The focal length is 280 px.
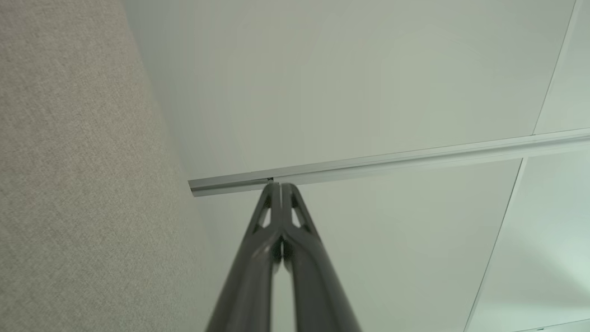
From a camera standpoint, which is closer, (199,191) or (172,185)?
(172,185)

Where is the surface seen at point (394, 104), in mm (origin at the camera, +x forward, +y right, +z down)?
(646, 230, -143)

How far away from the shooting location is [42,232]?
161mm

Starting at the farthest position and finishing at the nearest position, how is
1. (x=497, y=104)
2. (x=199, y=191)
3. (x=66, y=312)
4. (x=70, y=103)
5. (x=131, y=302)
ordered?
(x=199, y=191) > (x=497, y=104) > (x=131, y=302) > (x=70, y=103) > (x=66, y=312)

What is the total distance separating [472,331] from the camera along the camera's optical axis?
1181mm

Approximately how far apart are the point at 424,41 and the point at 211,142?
0.54 metres

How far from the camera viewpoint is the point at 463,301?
1.06m

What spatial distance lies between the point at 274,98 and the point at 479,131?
508 millimetres

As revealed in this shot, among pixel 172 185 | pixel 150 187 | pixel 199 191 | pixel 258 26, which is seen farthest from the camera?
pixel 199 191

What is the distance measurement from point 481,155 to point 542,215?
0.34m

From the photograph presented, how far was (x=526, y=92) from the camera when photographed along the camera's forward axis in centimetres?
63.5

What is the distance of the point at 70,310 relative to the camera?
0.17 m

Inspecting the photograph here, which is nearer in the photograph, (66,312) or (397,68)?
(66,312)

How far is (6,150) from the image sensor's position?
142 mm

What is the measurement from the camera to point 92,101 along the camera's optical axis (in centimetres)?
21.7

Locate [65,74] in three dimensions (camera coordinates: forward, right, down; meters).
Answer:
(0.191, -0.169, -0.068)

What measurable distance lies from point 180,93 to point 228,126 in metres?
0.13

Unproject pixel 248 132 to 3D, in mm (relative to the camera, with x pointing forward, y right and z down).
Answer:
(674, -115, -80)

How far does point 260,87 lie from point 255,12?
0.496 ft

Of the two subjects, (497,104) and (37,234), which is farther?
(497,104)

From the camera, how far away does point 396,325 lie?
3.686 ft

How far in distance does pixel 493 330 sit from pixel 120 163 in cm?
152.8

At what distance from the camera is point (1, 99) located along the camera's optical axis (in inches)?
5.54
